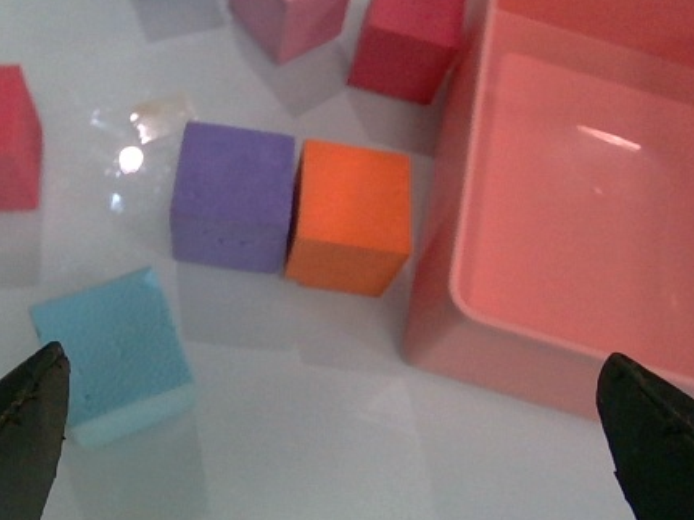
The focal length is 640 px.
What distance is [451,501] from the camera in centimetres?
34.7

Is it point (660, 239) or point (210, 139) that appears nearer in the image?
point (210, 139)

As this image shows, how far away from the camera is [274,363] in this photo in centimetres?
35.6

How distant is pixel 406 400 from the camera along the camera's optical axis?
0.36 metres

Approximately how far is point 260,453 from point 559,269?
22.2 cm

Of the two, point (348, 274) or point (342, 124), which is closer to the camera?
point (348, 274)

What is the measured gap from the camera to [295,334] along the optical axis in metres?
0.37

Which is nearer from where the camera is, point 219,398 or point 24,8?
point 219,398

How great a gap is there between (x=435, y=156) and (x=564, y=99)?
5.11 inches

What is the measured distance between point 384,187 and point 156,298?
13.4 cm

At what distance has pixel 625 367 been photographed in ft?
0.33

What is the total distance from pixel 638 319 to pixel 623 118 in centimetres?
16.6

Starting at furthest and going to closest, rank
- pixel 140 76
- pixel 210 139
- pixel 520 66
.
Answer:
pixel 520 66, pixel 140 76, pixel 210 139

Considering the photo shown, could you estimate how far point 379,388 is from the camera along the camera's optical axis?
36.3cm

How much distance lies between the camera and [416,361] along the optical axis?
36.1cm

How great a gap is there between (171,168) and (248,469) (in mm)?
189

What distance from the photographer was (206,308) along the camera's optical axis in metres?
0.36

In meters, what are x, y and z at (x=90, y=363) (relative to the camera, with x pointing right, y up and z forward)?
(-0.110, -0.045, 0.269)

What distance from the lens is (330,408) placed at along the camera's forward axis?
353mm

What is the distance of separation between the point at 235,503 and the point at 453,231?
172 millimetres

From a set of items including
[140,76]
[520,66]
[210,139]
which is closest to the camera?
[210,139]

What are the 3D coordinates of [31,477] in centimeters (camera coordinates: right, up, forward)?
(-4.2, -2.9, 8.4)

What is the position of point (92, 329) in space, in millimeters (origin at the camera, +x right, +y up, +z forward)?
(-112, -31, 275)
